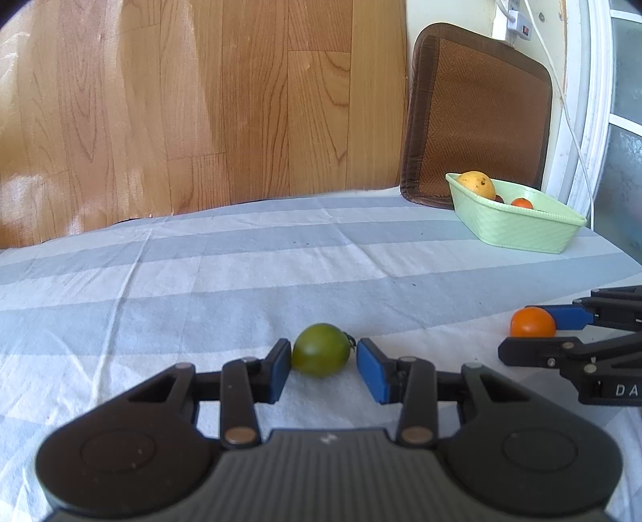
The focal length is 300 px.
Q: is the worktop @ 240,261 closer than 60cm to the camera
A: yes
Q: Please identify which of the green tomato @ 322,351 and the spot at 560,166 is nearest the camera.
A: the green tomato @ 322,351
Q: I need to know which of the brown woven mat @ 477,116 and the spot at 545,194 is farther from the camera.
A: the brown woven mat @ 477,116
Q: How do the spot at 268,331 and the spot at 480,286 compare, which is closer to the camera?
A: the spot at 268,331
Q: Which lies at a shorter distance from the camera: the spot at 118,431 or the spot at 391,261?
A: the spot at 118,431
